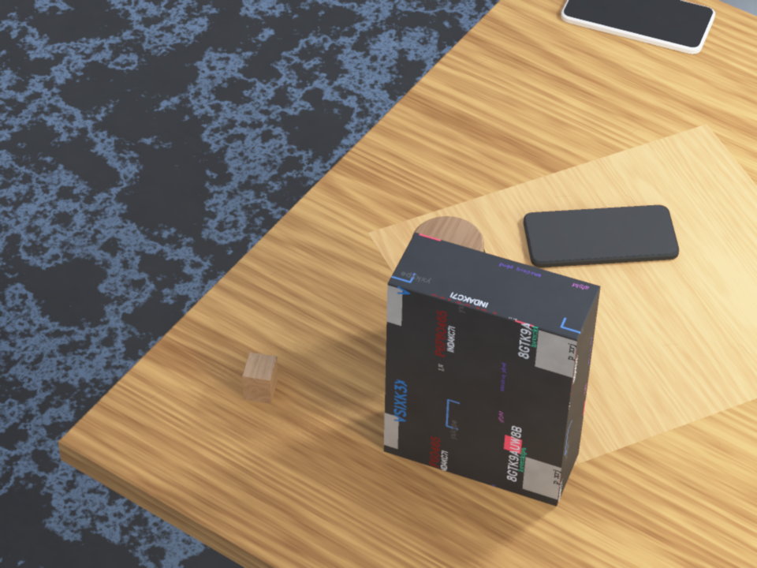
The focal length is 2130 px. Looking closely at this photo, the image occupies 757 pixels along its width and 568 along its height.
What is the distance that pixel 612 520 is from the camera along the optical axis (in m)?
1.80

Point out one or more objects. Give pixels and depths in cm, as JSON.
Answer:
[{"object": "block", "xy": [259, 378], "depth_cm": 185.7}, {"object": "phone", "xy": [645, 20], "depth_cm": 222.4}]

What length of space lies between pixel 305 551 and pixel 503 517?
0.559ft

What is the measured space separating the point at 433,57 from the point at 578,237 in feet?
3.88

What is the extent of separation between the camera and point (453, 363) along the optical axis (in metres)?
1.73

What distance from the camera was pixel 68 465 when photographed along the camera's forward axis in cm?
263.1

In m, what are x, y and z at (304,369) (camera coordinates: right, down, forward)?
(-0.066, 0.077, 1.907)

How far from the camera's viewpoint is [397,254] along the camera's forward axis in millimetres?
2004

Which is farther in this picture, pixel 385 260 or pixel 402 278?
pixel 385 260

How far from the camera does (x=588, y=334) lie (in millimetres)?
1699

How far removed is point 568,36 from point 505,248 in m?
0.31

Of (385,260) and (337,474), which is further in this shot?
(385,260)

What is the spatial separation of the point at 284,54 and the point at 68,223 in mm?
452

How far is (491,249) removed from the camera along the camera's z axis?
2010 mm

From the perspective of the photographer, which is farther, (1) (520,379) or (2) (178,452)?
(2) (178,452)

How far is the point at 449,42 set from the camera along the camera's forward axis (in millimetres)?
3176

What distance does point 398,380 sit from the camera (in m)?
1.77

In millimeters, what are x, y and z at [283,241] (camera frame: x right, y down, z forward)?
(-90, -41, 2015)
